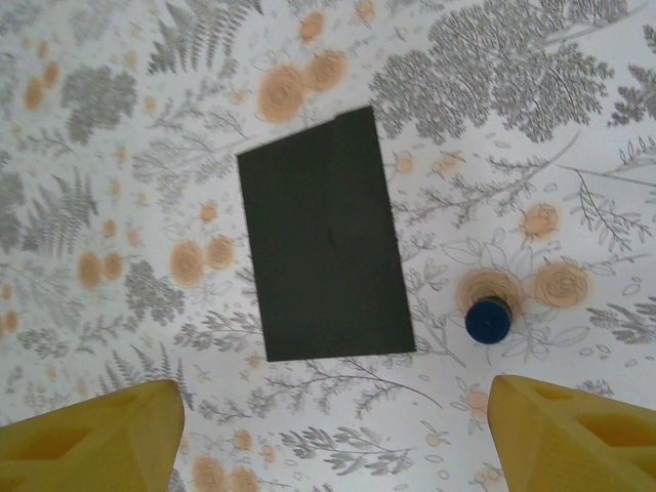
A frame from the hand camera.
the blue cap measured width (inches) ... 1.0
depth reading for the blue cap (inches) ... 9.0
